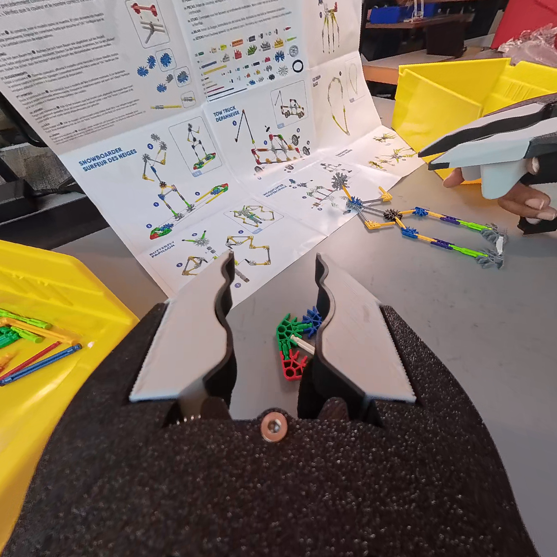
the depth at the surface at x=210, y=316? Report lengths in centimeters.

8.7

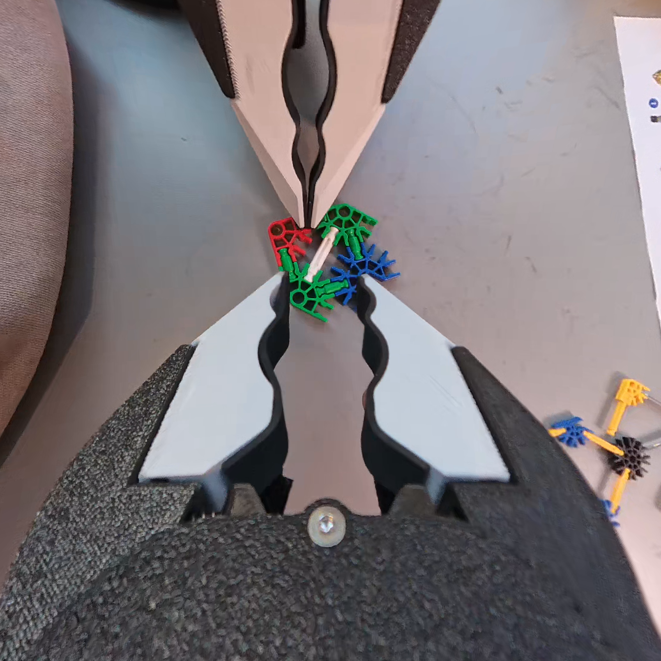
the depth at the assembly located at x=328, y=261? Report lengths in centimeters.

18.1

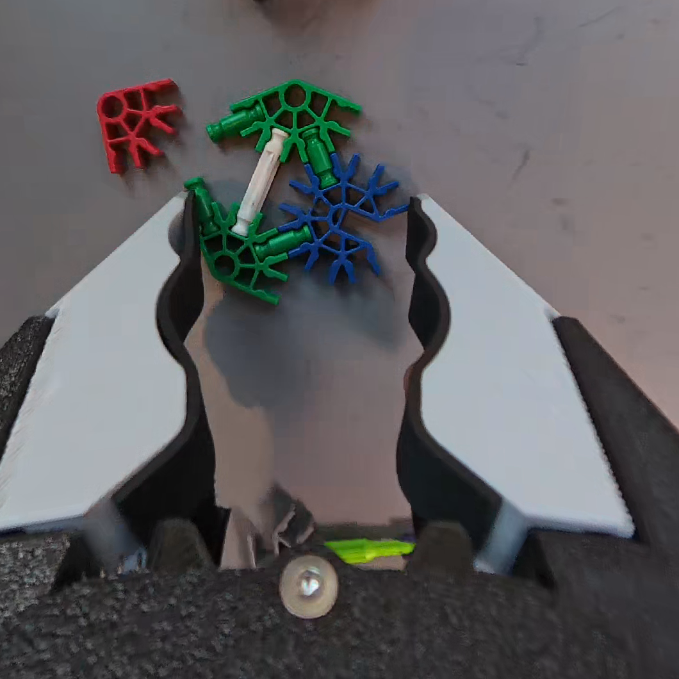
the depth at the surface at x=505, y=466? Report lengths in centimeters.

7.3

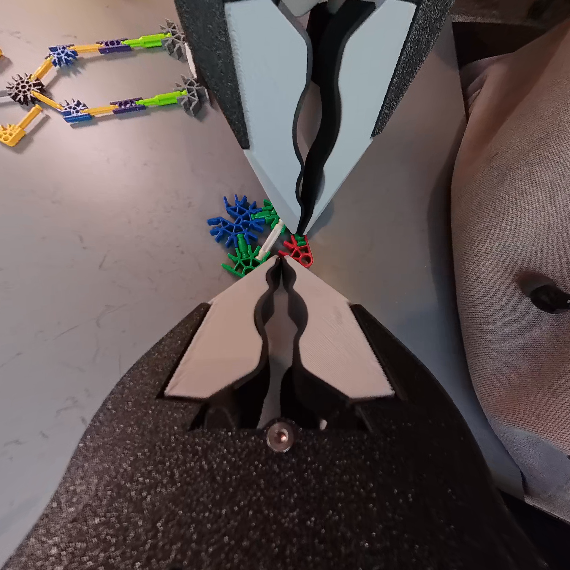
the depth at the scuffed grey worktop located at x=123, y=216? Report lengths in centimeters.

16.3

